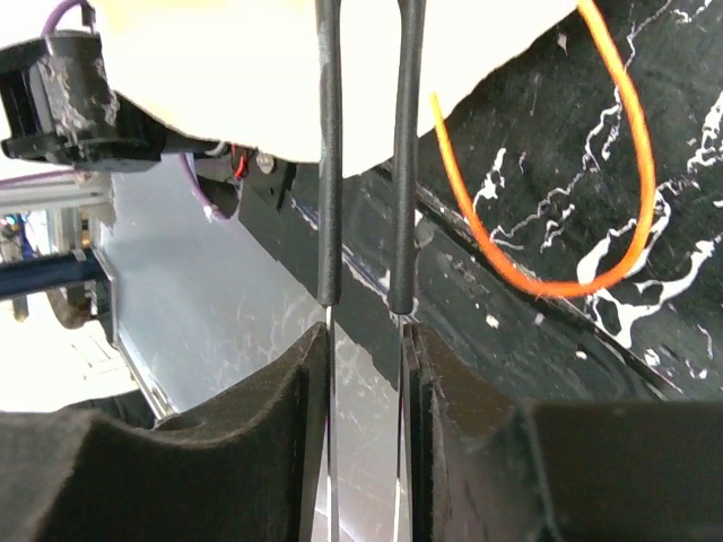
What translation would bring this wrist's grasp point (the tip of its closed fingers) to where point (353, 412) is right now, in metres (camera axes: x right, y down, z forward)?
(-0.008, 0.091, 0.230)

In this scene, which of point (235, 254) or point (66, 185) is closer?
point (235, 254)

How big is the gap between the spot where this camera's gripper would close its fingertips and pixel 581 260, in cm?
12.2

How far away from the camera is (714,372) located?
7.33 inches

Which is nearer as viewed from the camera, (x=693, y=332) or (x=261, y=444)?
(x=261, y=444)

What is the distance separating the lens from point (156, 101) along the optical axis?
0.613 ft

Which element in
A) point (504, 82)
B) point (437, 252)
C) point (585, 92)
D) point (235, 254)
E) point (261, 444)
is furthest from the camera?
point (235, 254)

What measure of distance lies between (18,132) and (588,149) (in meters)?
0.331

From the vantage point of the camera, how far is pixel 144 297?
0.684m

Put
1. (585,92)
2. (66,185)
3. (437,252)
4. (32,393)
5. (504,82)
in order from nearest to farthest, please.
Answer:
(585,92) < (504,82) < (437,252) < (66,185) < (32,393)

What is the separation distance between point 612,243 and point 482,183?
0.235 ft

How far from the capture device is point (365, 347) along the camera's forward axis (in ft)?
1.141

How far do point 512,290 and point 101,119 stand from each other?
265mm

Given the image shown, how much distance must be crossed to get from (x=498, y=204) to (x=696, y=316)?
10.1cm

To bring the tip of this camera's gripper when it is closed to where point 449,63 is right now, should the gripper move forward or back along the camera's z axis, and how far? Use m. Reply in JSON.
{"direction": "forward", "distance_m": 0.050}

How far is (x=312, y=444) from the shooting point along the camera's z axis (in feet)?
0.347

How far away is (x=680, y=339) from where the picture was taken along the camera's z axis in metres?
0.193

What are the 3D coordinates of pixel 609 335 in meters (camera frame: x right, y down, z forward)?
(0.114, 0.030, 0.216)

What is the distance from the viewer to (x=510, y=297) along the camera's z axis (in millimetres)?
254

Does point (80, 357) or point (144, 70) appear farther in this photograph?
point (80, 357)

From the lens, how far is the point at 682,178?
0.181m

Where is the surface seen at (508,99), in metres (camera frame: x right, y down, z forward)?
(0.070, -0.081, 0.228)

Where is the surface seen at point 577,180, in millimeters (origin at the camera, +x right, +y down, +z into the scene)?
(97, -40, 212)

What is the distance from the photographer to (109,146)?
32.1 cm

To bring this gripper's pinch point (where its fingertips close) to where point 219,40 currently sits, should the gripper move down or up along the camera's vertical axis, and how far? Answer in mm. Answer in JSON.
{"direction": "up", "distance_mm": 105}

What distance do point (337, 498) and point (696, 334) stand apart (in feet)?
1.031

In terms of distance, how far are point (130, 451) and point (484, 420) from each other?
4.8cm
